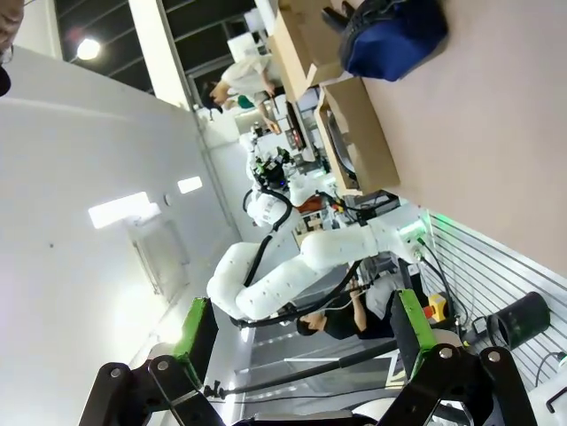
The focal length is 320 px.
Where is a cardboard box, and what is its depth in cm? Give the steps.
Pixel: (345, 98)
Edge pixels: (336, 83), (371, 192)
Apparent span = √((371 − 336)² + (192 − 83)²) = 114 px
Real span ≈ 23.6 cm
Depth = focal length × real span / apparent span = 320 × 23.6 / 114 = 66.2 cm
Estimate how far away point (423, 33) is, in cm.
26.2
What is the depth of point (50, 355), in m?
1.367
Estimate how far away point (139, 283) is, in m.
2.562
